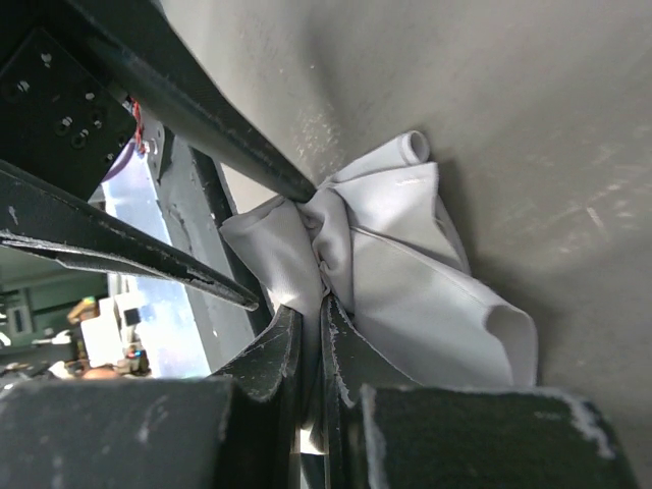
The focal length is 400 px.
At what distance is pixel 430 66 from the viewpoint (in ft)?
0.324

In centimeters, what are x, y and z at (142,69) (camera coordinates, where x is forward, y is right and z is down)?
(10.0, -4.7, -4.5)

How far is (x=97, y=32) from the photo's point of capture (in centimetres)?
9.5

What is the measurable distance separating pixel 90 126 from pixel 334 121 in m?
0.084

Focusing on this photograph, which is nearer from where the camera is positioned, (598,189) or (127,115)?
(598,189)

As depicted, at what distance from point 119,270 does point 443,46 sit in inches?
4.87

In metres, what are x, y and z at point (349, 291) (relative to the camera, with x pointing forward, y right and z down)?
(0.133, 0.008, 0.015)

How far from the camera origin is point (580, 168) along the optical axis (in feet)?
0.246

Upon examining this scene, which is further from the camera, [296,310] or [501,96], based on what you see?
[296,310]

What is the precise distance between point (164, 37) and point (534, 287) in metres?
0.109

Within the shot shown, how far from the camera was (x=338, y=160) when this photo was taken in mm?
139

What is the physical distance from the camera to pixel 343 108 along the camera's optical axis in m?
0.130

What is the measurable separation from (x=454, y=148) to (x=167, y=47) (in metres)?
0.078

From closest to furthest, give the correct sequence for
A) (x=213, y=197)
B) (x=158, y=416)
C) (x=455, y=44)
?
(x=158, y=416) → (x=455, y=44) → (x=213, y=197)

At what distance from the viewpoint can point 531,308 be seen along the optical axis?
0.293 ft

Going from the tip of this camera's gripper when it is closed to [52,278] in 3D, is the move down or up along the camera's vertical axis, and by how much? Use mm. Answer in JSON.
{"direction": "down", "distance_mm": 258}

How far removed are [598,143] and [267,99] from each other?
133 millimetres

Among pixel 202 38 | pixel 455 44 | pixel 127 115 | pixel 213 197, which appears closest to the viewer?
pixel 455 44

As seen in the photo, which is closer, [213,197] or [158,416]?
[158,416]

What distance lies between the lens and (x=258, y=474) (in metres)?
0.039

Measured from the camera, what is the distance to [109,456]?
0.030 meters

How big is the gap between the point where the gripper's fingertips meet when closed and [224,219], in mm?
140

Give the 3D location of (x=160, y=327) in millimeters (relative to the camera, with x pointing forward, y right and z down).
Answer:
(523, -218, 105)

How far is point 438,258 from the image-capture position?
10.3 cm

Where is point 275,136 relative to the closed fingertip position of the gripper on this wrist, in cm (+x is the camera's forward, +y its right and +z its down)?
(2.4, -1.8, -6.9)

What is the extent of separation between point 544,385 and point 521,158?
0.052 m

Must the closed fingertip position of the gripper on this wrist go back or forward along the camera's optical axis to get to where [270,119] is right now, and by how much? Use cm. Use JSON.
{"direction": "forward", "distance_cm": 2.5}
